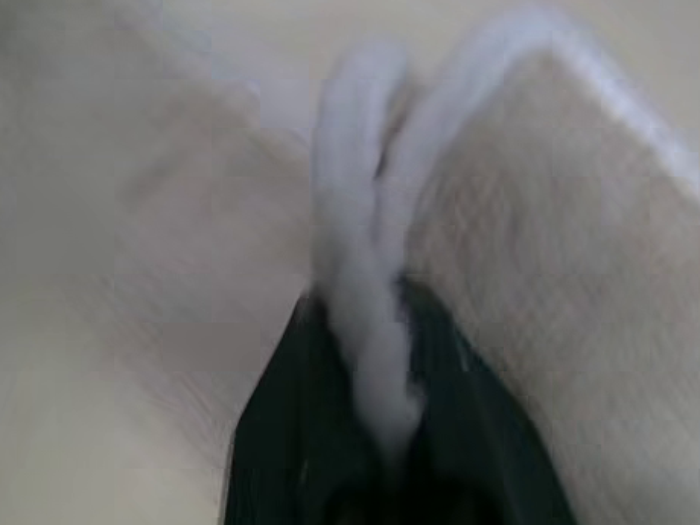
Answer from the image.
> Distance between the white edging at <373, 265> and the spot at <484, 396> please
21 mm
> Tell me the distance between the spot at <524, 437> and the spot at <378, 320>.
20 mm
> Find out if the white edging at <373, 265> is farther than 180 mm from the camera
no
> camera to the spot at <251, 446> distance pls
62 mm
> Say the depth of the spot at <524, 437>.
63 mm
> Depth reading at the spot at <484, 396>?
64 mm
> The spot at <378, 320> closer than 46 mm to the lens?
no
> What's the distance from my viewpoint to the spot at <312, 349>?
68 mm
